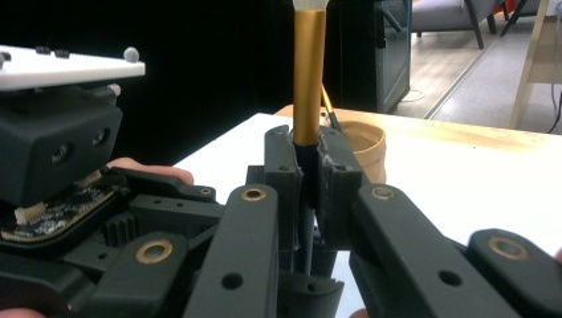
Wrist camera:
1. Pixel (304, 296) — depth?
0.089 m
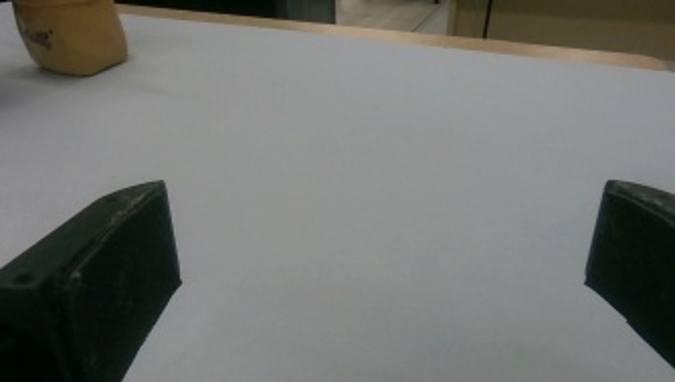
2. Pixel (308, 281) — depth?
0.191 m
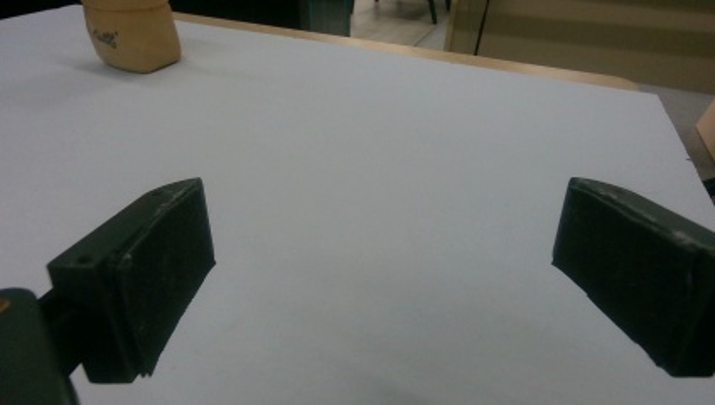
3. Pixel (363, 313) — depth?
0.164 m
